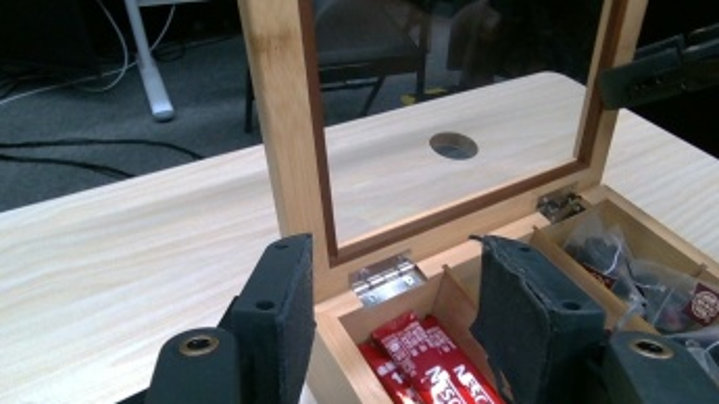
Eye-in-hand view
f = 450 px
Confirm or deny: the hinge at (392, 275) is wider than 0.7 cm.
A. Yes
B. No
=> A
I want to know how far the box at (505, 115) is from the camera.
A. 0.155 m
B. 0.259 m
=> B
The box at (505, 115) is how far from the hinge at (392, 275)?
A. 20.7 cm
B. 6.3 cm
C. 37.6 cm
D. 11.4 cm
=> D
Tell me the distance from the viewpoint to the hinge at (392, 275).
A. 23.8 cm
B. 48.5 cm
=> A
